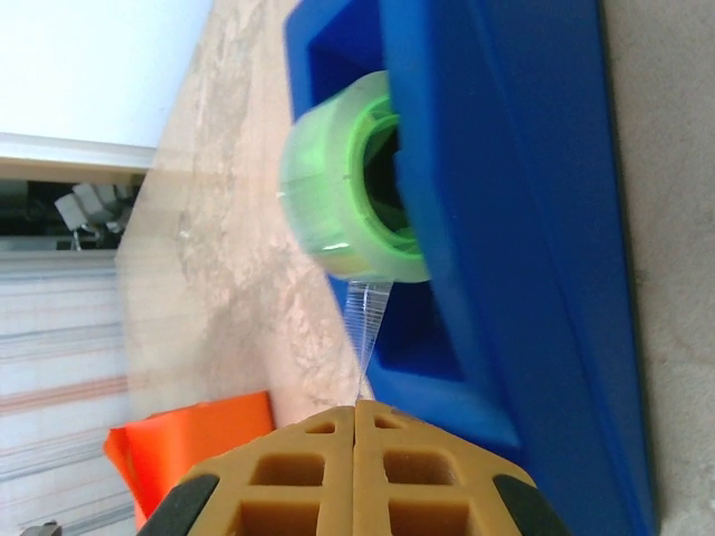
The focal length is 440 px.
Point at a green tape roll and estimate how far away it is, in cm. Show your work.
Position in the image: (346, 217)
Edge pixels: (327, 101), (362, 280)
Apparent size = √((362 − 327)² + (280 − 101)²) = 182 px
True size ≈ 3.8 cm
Depth = focal length × true size ÷ apparent size = 440 × 3.8 ÷ 182 = 9.2 cm
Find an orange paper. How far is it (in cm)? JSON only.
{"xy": [152, 451], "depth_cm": 27.6}
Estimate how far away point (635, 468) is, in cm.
10.5
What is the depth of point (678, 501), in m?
0.109
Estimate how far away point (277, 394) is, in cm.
29.4
